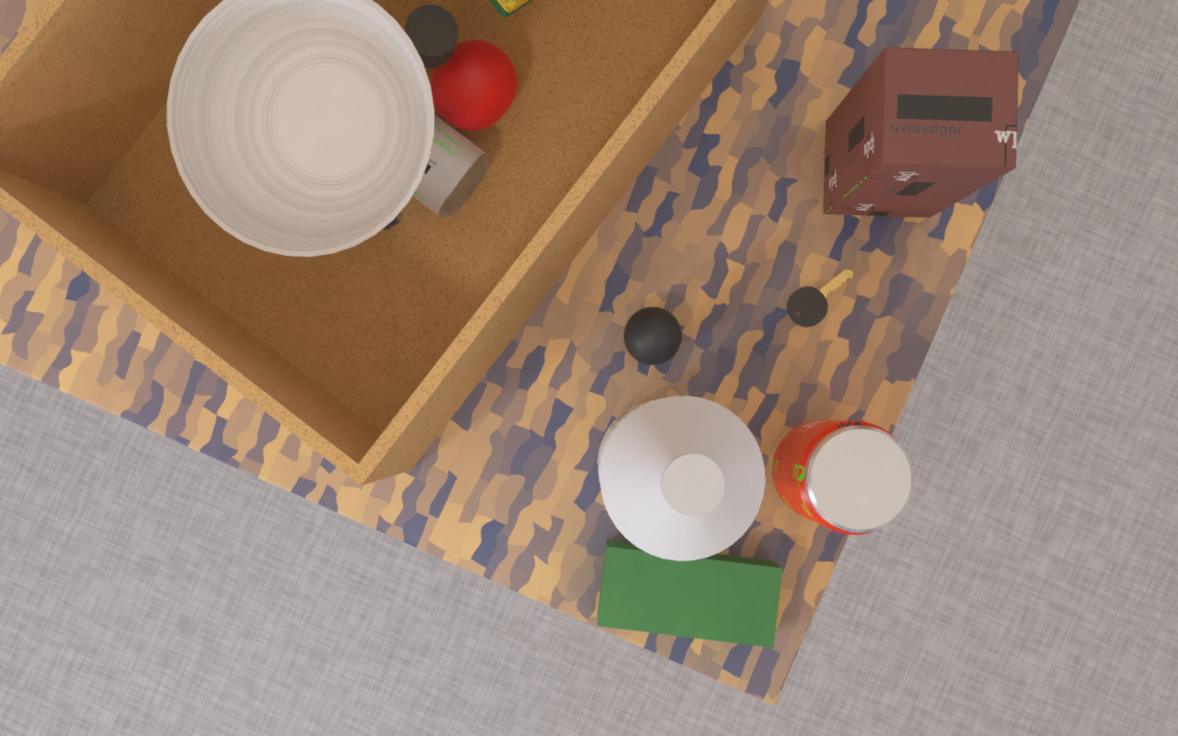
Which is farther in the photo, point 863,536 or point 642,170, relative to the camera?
point 863,536

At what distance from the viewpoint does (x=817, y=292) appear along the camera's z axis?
3.308 ft

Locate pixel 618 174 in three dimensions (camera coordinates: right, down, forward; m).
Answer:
(0.018, -0.117, 0.881)

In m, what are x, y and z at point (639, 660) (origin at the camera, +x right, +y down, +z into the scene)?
(0.057, 0.334, 1.661)

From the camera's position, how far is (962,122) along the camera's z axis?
808 mm

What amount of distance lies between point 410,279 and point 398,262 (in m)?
0.014

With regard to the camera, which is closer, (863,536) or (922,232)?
(922,232)

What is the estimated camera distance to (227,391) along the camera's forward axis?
1.009m

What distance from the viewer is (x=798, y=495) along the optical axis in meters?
0.887

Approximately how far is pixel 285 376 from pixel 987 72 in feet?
1.505

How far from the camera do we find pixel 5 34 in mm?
1017

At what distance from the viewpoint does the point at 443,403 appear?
882 mm

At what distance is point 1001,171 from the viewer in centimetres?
82.1

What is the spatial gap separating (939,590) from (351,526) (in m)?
0.677

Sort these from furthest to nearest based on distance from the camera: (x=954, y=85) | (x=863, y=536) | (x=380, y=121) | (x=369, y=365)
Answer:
(x=863, y=536)
(x=369, y=365)
(x=380, y=121)
(x=954, y=85)

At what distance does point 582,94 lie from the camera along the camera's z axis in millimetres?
1013

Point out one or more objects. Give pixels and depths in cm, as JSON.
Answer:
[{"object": "key", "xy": [814, 301], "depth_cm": 100.8}, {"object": "cylinder", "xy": [433, 34], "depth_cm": 93.0}]

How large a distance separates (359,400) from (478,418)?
8.3 cm
